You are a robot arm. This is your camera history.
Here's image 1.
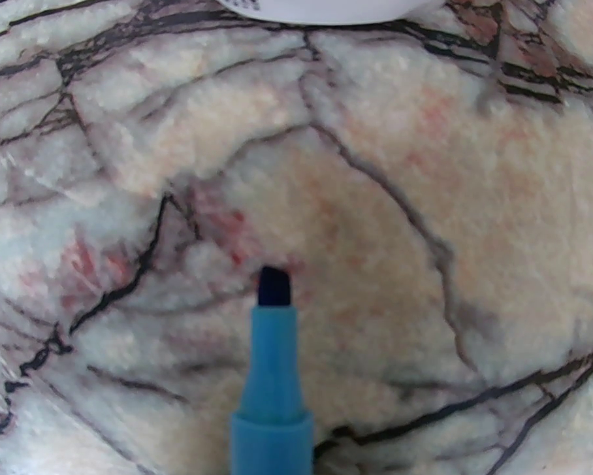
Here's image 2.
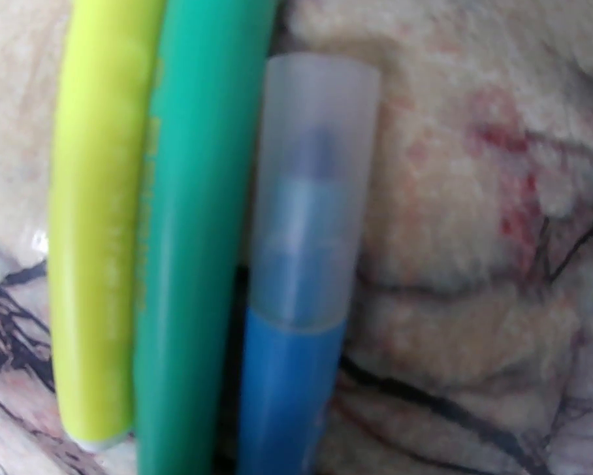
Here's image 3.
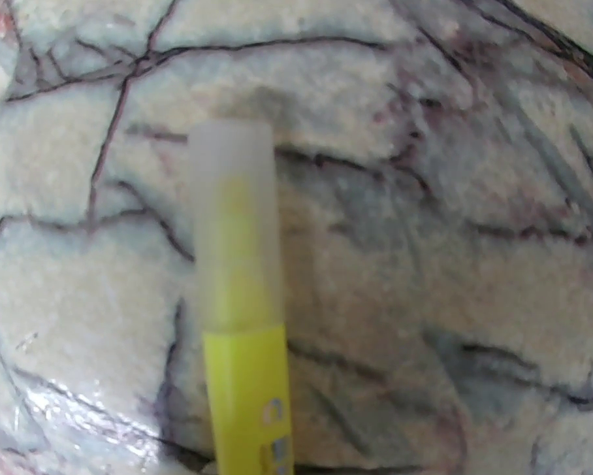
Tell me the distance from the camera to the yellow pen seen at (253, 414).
about 71 millimetres

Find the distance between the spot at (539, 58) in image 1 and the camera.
about 98 millimetres

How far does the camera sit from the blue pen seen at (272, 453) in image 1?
about 64 millimetres

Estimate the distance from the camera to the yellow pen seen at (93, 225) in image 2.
about 55 millimetres

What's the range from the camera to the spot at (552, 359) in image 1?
about 95 millimetres

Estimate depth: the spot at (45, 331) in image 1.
about 87 millimetres

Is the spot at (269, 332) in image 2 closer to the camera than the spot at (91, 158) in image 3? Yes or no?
yes

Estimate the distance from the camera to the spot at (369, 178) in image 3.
about 84 millimetres

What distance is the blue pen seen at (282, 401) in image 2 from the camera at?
about 61 millimetres

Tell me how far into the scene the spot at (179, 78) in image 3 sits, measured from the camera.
about 82 millimetres

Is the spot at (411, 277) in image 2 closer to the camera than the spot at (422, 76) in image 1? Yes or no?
yes

